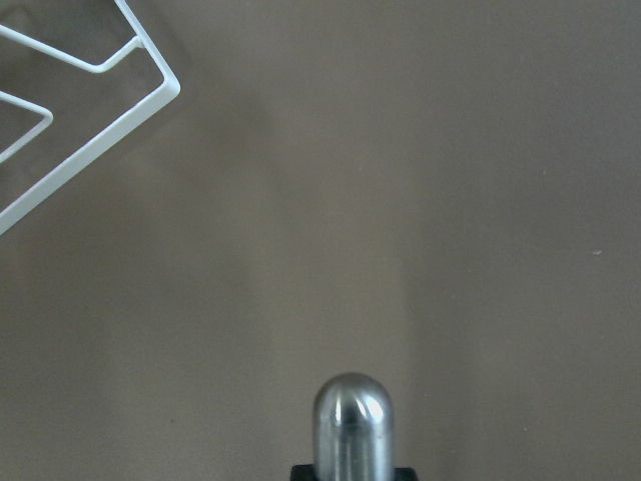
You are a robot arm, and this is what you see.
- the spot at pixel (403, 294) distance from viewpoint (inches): 8.5
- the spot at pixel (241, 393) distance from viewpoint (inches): 9.0
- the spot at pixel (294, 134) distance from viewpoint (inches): 8.7
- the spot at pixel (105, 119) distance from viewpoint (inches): 9.2
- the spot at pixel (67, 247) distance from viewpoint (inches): 9.4
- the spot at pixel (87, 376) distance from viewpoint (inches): 9.4
